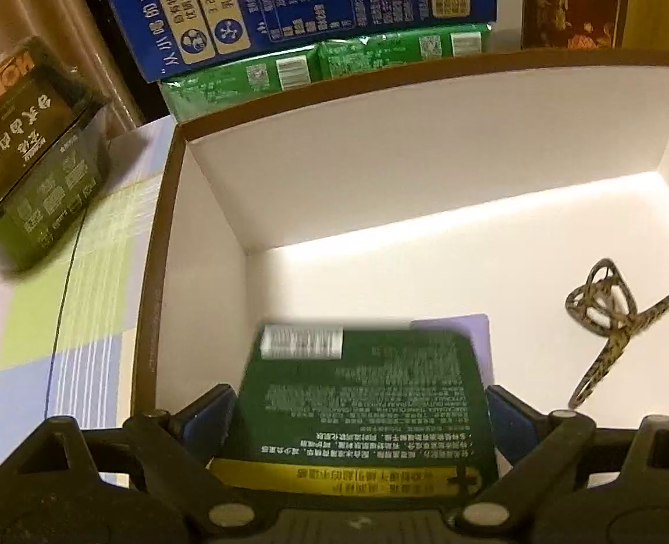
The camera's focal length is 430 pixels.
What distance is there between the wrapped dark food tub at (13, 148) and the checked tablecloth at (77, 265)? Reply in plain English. It comes to 4.8 inches.
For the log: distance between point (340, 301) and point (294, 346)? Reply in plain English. approx 4.5 inches
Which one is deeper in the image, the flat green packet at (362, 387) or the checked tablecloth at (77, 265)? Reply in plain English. The checked tablecloth, I'd say.
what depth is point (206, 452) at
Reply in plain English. Maybe 4.6 inches.
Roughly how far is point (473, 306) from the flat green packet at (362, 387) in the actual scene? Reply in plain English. It's about 5.2 inches.
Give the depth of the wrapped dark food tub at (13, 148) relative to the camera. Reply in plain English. Depth: 11.2 inches.
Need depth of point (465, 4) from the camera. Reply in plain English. Somewhere near 10.5 inches.
